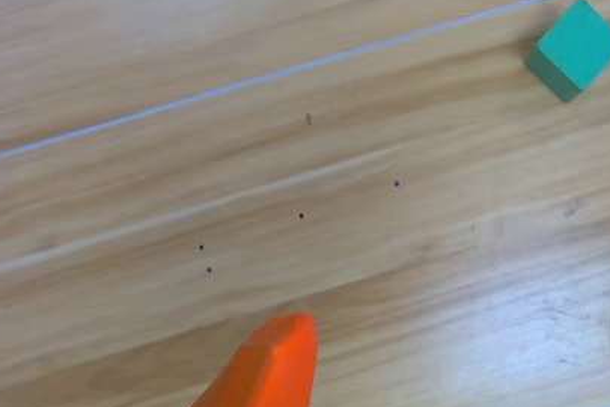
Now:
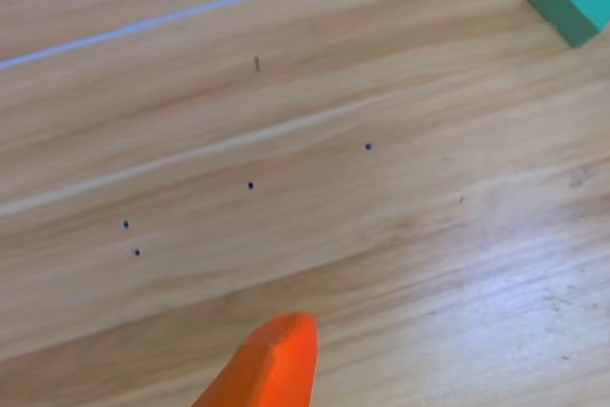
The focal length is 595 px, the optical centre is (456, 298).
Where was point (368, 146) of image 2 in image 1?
[396, 184]
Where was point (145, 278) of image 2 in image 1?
[215, 290]
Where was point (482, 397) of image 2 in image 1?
[492, 393]
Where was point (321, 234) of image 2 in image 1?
[358, 255]
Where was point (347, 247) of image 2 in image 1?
[379, 266]
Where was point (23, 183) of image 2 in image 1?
[123, 214]
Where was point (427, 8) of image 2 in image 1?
[445, 73]
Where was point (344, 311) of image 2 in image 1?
[376, 319]
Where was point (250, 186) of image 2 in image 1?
[301, 216]
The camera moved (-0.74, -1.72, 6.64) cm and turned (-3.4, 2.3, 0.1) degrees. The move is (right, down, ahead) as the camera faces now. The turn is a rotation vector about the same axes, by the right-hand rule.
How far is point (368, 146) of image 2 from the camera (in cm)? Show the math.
Match in image 1: (396, 184)
Lens distortion: small
Without the rotation = (396, 184) rotated by (3.4, -2.3, -0.1) degrees = (371, 146)
Disparity in x = 371 − 368 = 3 px, too small to triangulate
Estimated depth ≈ 32.3 cm
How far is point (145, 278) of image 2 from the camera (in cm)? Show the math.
Match in image 1: (215, 290)
Lens distortion: small
Without the rotation = (215, 290) rotated by (3.4, -2.3, -0.1) degrees = (186, 255)
Disparity in x = 186 − 145 = 41 px
Pixels from centre = 186 − 456 = -270 px
Depth = (focal length × move right − pixels from centre × move ahead) ÷ disparity = (595 × (-0.74) − (-270) × 6.64) ÷ 41 = (-440.3 − (-1792.8)) ÷ 41 = 1352.5 ÷ 41 = 33.0 cm
